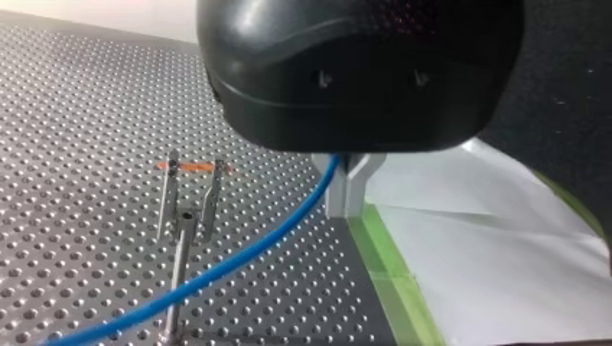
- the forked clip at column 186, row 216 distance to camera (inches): 10.9
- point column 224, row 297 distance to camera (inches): 15.1
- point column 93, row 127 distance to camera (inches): 21.1
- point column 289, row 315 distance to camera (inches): 15.2
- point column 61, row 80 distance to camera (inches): 23.9
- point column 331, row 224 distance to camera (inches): 19.9
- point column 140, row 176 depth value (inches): 19.1
